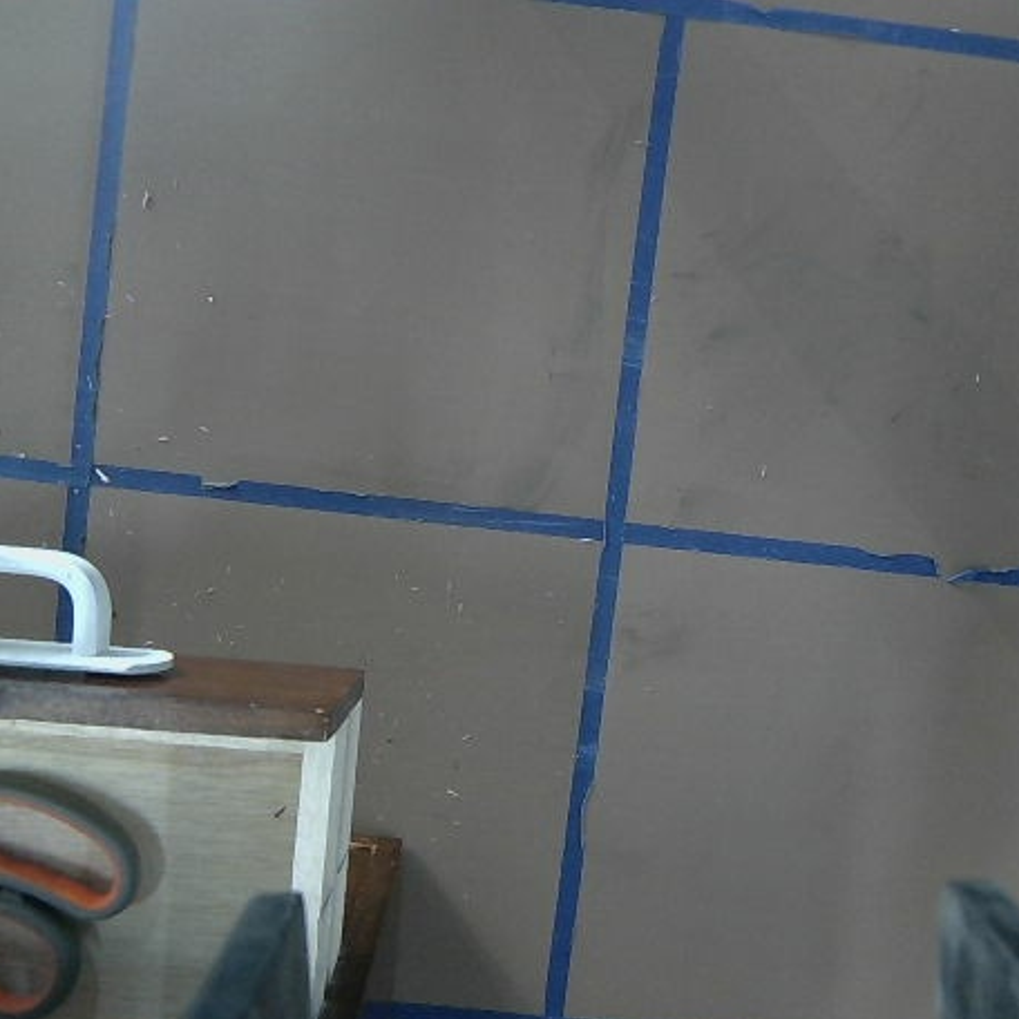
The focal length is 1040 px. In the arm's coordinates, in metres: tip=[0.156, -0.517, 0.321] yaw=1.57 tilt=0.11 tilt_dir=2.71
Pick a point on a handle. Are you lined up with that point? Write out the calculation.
Handle: at (5, 953)
Going straight down, the gripper lands at: (540, 659)
Offset right in the picture ≈ -0.190 m
Offset up in the picture ≈ -0.079 m
Picture right, in the arm's axes = (cos(yaw), sin(yaw)) = (cos(1.57), sin(1.57)) = (0.001, 1.000)
Picture up, in the arm's axes = (-sin(yaw), cos(yaw)) = (-1.000, 0.001)
Move = offset right * picture right + offset up * picture up = -0.190 * (0.001, 1.000) + (-0.079) * (-1.000, 0.001) = (0.079, -0.190) m
Target = tip + move = (0.156, -0.517) + (0.079, -0.190) = (0.235, -0.707) m
Length of the move = sqrt(0.079^2 + (-0.190)^2) = 0.206 m
Lined up (within 0.02 m)? 0.206 >= 0.02, so no
